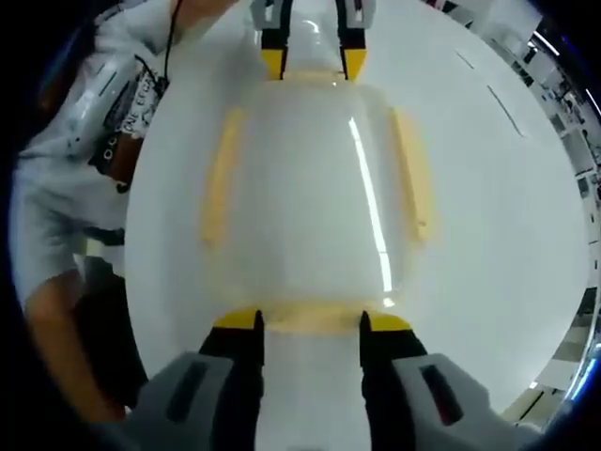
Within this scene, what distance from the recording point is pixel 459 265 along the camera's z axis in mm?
123

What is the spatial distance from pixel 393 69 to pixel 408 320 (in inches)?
10.75

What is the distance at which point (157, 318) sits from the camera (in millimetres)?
116

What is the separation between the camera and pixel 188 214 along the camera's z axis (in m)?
0.135

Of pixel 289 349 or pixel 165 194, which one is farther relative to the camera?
pixel 165 194

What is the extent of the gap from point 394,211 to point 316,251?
0.204 ft

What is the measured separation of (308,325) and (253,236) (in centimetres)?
7.0

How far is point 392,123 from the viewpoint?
151 mm

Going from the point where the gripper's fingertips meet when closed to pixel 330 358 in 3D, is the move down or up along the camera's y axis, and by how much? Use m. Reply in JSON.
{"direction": "down", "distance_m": 0.033}

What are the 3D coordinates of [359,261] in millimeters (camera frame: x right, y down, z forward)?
(31, 23, 125)

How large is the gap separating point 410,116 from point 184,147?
0.725 feet

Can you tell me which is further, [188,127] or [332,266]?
[188,127]

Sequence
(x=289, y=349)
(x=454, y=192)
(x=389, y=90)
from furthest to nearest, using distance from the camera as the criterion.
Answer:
(x=389, y=90) > (x=454, y=192) > (x=289, y=349)

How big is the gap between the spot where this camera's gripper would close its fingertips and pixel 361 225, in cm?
6.0

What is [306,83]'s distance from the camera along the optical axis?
16.3 centimetres

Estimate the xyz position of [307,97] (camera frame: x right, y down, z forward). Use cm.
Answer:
(-0.4, -12.1, 15.8)

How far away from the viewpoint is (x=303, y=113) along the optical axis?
15.3 cm

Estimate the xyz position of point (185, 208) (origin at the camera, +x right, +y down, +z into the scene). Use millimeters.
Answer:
(-102, -15, 136)

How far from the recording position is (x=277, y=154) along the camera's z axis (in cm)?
14.3

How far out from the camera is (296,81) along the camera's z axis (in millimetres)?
164

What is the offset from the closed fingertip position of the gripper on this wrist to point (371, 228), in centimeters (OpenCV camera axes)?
(2.9, -5.4, 0.2)

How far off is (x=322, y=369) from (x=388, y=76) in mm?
291

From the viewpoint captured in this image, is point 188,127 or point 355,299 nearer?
point 355,299

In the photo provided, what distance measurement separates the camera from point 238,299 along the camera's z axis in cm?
12.1

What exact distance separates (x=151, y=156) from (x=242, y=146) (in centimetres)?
11.7

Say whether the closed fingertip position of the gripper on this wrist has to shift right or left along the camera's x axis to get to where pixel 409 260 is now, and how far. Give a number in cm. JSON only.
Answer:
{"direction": "right", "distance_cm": 5.7}

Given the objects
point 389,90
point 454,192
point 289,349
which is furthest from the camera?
point 389,90
